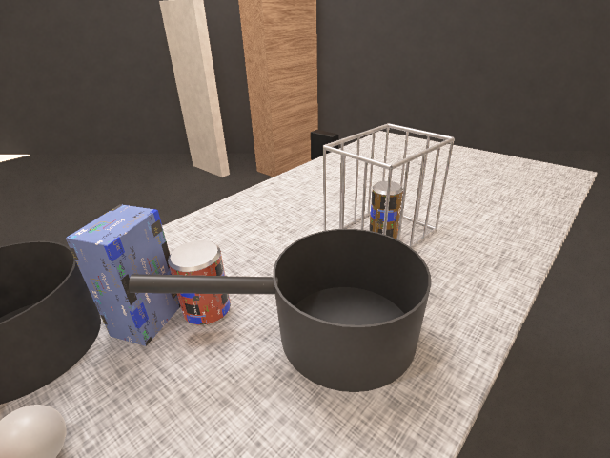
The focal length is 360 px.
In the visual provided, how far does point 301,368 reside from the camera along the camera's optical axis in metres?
0.454

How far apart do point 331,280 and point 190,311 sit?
0.225 meters

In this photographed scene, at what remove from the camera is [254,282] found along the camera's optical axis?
1.442ft

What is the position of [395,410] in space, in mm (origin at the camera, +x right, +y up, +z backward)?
(105, -212, -416)

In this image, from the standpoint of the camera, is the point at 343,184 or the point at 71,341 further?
the point at 343,184

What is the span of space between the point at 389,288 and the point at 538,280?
0.879 feet

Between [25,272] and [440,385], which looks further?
[25,272]

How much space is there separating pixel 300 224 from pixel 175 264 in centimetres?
34.6

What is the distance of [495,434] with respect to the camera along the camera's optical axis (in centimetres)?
118.9

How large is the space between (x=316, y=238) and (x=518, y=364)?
131.6cm

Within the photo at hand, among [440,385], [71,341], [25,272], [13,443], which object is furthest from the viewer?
[25,272]

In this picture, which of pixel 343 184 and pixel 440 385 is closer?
pixel 440 385

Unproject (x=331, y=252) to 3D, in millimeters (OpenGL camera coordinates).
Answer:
(41, -37, -561)

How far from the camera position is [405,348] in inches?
16.70

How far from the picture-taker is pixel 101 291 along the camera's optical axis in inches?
18.58

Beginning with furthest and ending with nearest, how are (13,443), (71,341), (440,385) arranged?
(71,341)
(440,385)
(13,443)

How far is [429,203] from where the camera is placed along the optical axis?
67.3 cm

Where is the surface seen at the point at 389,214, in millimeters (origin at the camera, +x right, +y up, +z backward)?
(148, 26, -626)

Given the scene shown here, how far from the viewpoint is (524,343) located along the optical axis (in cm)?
150.1

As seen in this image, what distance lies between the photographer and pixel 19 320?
40.9 centimetres

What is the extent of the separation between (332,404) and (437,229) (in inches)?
17.53

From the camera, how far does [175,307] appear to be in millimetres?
563

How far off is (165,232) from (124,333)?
307 millimetres
